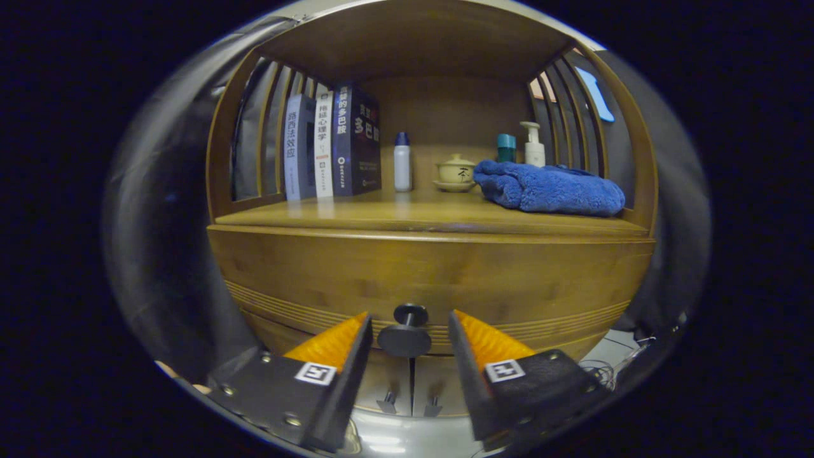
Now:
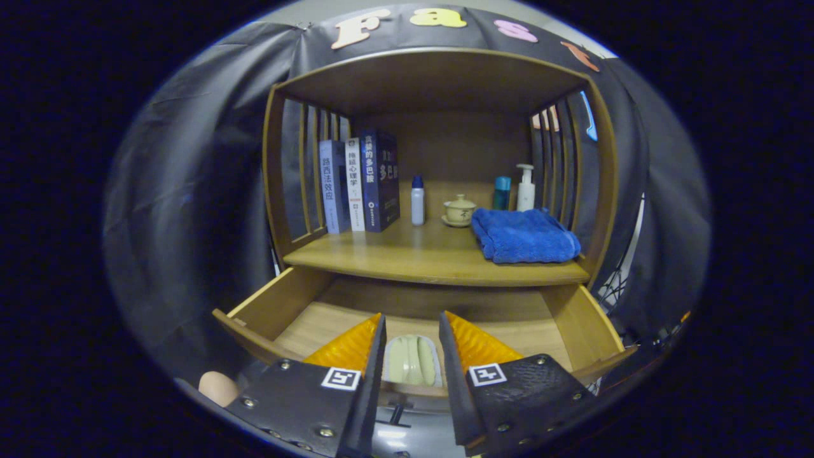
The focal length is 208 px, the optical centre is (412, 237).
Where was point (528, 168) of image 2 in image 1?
[534, 126]
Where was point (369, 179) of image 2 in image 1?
[340, 130]
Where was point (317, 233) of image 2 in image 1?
[270, 198]
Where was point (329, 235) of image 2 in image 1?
[287, 202]
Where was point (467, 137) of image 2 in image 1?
[459, 99]
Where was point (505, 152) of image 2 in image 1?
[504, 117]
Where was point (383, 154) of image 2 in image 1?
[361, 108]
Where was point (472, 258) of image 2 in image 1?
[486, 208]
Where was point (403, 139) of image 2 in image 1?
[386, 103]
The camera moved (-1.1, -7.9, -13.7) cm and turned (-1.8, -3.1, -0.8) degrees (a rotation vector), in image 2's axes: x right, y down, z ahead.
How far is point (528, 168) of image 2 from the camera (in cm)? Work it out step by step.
Same point in image 1: (534, 126)
Lens distortion: too large to triangulate
Depth by eye ≈ 43.8 cm
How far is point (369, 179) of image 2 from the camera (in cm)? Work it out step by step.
Same point in image 1: (340, 130)
Lens distortion: too large to triangulate
Depth by eye ≈ 45.1 cm
